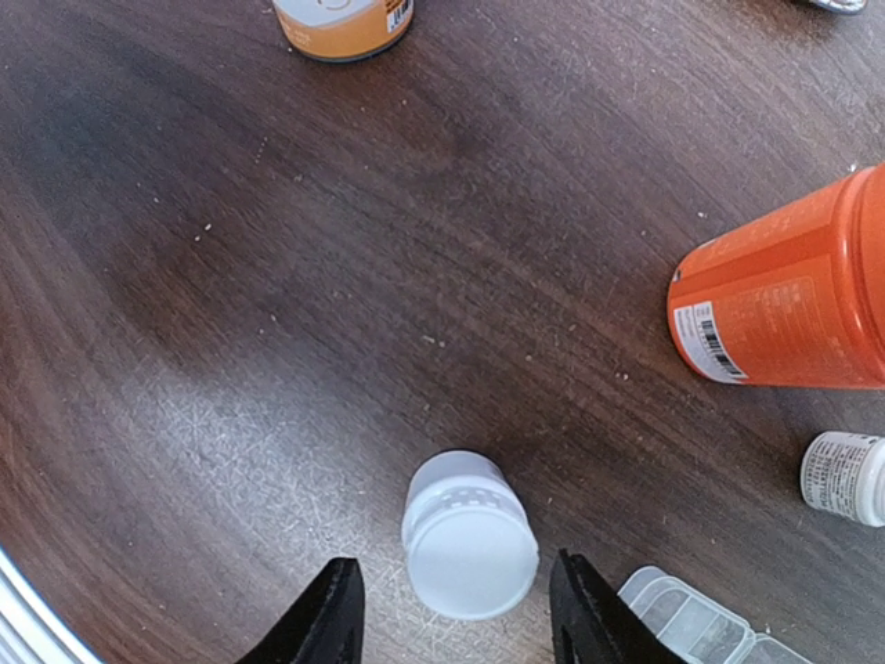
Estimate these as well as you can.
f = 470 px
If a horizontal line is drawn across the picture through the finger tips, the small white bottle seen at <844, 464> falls above it.
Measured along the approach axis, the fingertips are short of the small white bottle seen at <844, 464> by 4 centimeters.
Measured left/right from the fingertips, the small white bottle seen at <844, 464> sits 15 centimeters right.
